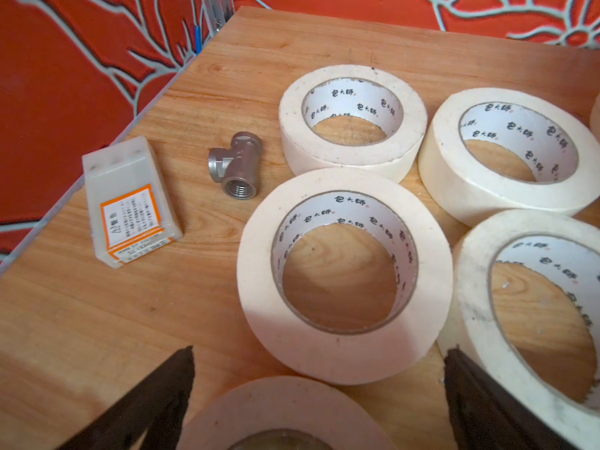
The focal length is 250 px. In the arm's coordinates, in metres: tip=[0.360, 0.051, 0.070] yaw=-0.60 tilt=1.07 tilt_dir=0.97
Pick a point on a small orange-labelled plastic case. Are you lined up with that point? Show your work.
Small orange-labelled plastic case: at (131, 203)
Spot straight below the gripper: (315, 366)
Gap right in the image ≈ -0.129 m
Gap up in the image ≈ 0.097 m
Image right, in the arm's axes = (cos(yaw), sin(yaw)) = (cos(-0.60), sin(-0.60)) = (0.825, -0.565)
Image up, in the arm's axes = (-sin(yaw), cos(yaw)) = (0.565, 0.825)
Move = gap right * image right + gap up * image up = -0.129 * (0.825, -0.565) + 0.097 * (0.565, 0.825) = (-0.052, 0.153) m
New position = tip + move = (0.360, 0.051) + (-0.052, 0.153) = (0.308, 0.204) m
Distance to move = sqrt((-0.052)^2 + 0.153^2) = 0.162 m
Lined up (within 0.02 m)? 0.162 >= 0.02, so no
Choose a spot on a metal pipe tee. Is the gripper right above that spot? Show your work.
Metal pipe tee: at (236, 163)
Spot straight below the gripper: (315, 366)
Gap right in the image ≈ -0.059 m
Gap up in the image ≈ 0.127 m
Image right, in the arm's axes = (cos(yaw), sin(yaw)) = (cos(-0.60), sin(-0.60)) = (0.825, -0.565)
Image up, in the arm's axes = (-sin(yaw), cos(yaw)) = (0.565, 0.825)
Move = gap right * image right + gap up * image up = -0.059 * (0.825, -0.565) + 0.127 * (0.565, 0.825) = (0.023, 0.138) m
New position = tip + move = (0.360, 0.051) + (0.023, 0.138) = (0.383, 0.189) m
Distance to move = sqrt(0.023^2 + 0.138^2) = 0.140 m
Lined up (within 0.02 m)? 0.140 >= 0.02, so no
